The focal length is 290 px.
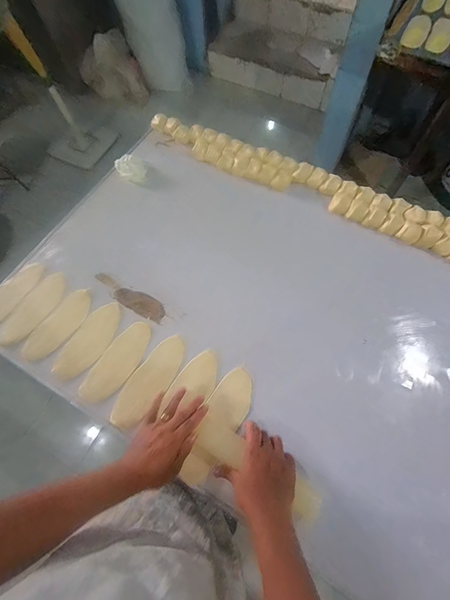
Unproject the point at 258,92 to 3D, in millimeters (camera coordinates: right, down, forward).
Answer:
(253, -1579, 2178)

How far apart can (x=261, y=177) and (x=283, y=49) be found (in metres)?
1.99

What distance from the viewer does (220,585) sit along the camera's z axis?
0.42m

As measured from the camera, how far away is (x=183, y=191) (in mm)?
777

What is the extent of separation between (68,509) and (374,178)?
238.5cm

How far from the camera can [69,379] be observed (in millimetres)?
598

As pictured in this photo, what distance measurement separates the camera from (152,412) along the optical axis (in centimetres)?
50.4

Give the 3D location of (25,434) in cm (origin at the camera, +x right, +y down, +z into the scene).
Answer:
(-97.9, 66.1, 140.6)

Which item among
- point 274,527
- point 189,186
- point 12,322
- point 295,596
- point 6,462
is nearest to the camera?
point 295,596

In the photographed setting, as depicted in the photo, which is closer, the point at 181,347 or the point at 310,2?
the point at 181,347

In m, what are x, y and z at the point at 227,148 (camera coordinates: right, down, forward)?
(0.006, -0.420, 0.793)

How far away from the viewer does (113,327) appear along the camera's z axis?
63.2cm

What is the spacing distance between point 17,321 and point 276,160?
2.465 feet

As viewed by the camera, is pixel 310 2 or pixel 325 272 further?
pixel 310 2

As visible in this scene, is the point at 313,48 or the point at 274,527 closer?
the point at 274,527

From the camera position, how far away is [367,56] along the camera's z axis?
4.014 ft

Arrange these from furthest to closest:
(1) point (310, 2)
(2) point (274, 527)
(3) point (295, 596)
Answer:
(1) point (310, 2), (2) point (274, 527), (3) point (295, 596)

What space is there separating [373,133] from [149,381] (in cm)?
215.5

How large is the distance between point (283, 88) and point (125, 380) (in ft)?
7.69

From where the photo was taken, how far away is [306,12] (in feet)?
6.28

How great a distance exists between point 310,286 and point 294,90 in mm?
1989

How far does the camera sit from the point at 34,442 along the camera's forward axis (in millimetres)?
1380

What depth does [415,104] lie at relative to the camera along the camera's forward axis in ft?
5.61
